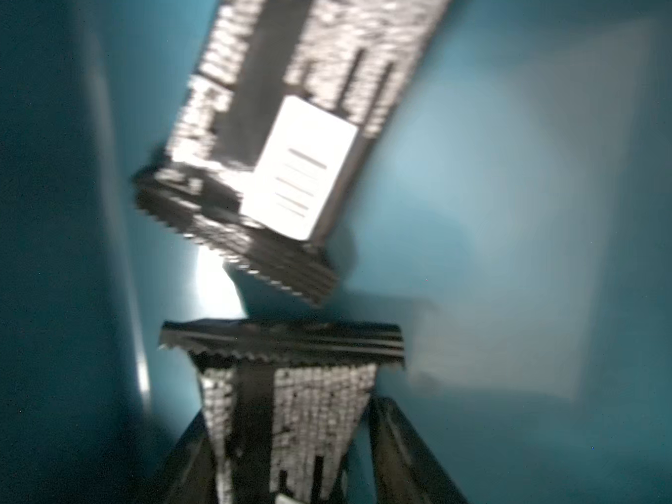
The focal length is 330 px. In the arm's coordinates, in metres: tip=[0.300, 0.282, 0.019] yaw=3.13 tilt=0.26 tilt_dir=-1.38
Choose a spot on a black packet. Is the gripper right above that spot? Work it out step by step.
Black packet: pixel (284, 433)
Going straight down, the gripper lands at: (308, 423)
Error right in the image: about -0.005 m
Error up in the image: about 0.011 m (measured in the arm's xy plane; from this camera angle, the point appears below the landing spot)
Image right, in the arm's axes = (cos(yaw), sin(yaw)) = (cos(3.13), sin(3.13)) = (-1.000, 0.012)
Image up, in the arm's axes = (-sin(yaw), cos(yaw)) = (-0.012, -1.000)
Move = error right * image right + error up * image up = -0.005 * (-1.000, 0.012) + 0.011 * (-0.012, -1.000) = (0.005, -0.011) m
New position = tip + move = (0.300, 0.282) + (0.005, -0.011) = (0.305, 0.271) m
Distance to move = sqrt(0.005^2 + (-0.011)^2) = 0.012 m
Lined up (within 0.02 m)? 0.012 < 0.02, so yes
